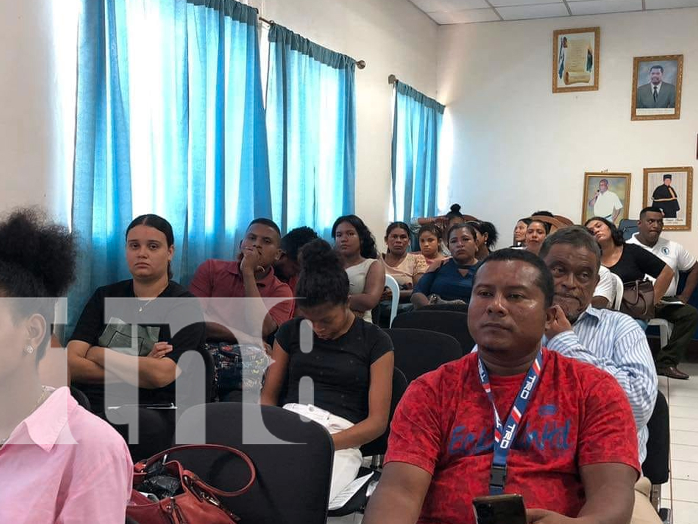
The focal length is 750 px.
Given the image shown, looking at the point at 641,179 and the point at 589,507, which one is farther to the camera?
the point at 641,179

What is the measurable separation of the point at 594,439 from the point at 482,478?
25cm

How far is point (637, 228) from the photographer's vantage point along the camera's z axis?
24.3 feet

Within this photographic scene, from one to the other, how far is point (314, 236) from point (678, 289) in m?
3.84

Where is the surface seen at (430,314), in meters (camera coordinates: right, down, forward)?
(0.37, 0.24, 3.37)

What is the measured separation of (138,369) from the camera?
106 inches

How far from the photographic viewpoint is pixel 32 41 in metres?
3.08

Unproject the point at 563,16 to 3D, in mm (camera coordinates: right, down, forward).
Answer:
(2229, -2554, 7899)

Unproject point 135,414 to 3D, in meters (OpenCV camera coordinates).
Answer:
(-0.76, 0.55, 2.63)

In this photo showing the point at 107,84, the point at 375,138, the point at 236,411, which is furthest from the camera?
the point at 375,138

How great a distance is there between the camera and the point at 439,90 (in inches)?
334

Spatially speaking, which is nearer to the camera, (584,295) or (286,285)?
(584,295)

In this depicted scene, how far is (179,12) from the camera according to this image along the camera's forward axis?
3900mm

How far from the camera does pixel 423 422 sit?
1642 mm

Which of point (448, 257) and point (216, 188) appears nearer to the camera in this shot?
point (216, 188)

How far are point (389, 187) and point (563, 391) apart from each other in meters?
5.60

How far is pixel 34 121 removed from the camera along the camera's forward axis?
310 centimetres

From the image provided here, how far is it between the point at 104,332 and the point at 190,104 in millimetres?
1593

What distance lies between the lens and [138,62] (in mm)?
3661

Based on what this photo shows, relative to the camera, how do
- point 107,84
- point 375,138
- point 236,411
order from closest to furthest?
point 236,411 → point 107,84 → point 375,138

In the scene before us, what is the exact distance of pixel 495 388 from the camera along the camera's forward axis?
1.67 meters

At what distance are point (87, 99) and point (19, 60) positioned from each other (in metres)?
0.34

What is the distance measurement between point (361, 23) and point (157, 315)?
4.16 metres
